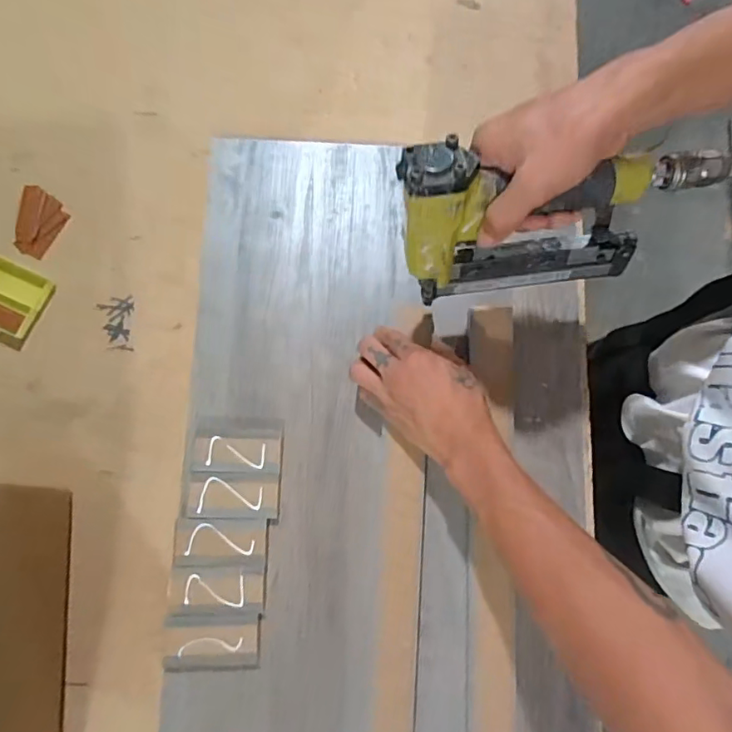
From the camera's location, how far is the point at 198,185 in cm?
56.5

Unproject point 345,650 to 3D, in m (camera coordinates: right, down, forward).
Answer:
(-0.017, 0.243, 0.435)

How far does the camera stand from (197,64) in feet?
1.90

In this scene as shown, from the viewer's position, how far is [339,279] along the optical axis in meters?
0.53

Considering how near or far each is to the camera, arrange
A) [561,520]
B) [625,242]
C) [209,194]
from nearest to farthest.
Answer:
[561,520], [625,242], [209,194]

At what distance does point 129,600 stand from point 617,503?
475 millimetres

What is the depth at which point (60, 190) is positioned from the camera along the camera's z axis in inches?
22.48

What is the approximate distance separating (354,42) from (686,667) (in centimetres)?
63.4

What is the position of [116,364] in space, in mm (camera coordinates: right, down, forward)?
(-237, 1, 520)

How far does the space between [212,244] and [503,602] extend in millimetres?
430

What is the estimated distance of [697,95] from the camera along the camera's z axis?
0.32 metres

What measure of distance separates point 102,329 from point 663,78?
19.54 inches

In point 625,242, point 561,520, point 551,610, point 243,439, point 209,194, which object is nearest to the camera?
point 551,610

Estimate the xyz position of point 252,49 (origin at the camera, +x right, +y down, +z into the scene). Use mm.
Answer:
(-118, -331, 591)

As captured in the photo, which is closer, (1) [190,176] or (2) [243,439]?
(2) [243,439]

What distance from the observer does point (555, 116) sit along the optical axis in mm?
332

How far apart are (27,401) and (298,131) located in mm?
379

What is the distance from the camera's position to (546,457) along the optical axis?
475 millimetres

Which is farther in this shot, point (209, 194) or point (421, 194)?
point (209, 194)

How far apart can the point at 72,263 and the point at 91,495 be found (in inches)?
8.99

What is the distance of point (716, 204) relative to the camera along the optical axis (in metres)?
1.51

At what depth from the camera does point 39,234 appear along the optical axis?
1.813 ft
